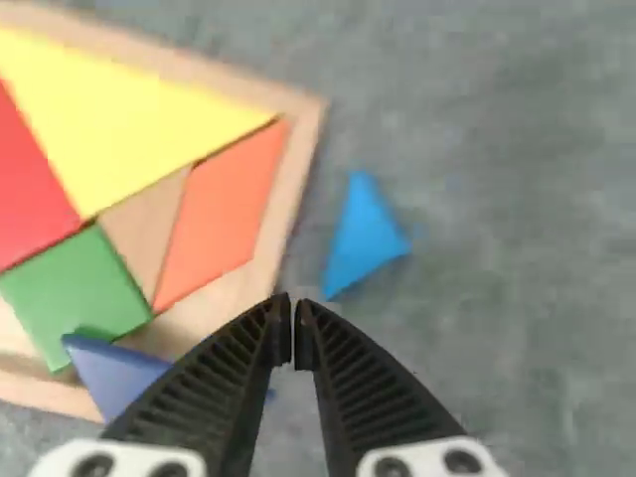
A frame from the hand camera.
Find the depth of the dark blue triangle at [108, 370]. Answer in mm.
Looks like 137 mm.
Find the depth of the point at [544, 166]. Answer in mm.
Looks like 170 mm.
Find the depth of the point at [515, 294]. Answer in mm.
Looks like 169 mm.
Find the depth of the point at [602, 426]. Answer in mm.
Looks like 172 mm.
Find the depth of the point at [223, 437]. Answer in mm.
Looks like 79 mm.
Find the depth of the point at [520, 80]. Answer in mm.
Looks like 168 mm.
